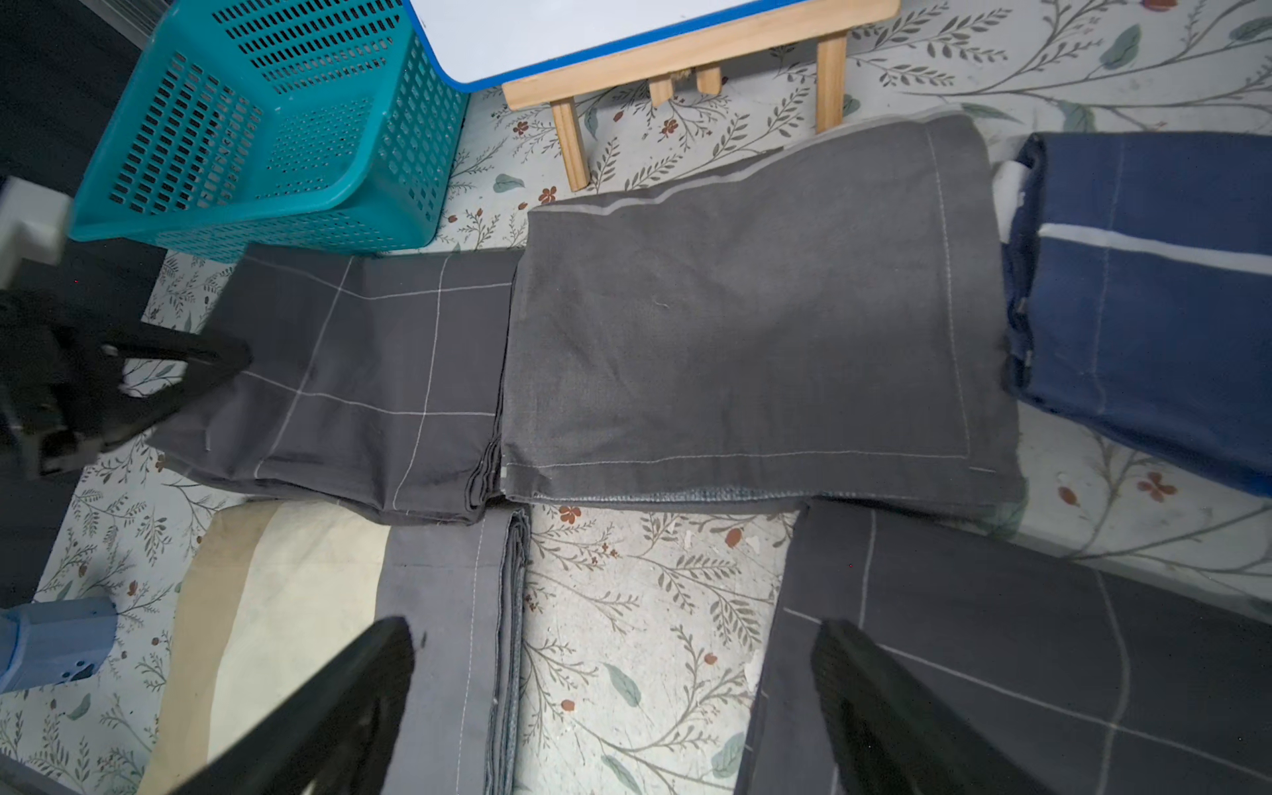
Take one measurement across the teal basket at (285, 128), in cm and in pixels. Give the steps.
Physical span ≈ 32.4 cm
Edge pixels: (106, 131), (459, 131)
Span in the image = 459 - 106 = 353 px
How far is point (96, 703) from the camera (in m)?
0.376
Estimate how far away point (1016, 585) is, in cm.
19.6
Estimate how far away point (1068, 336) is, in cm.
21.2
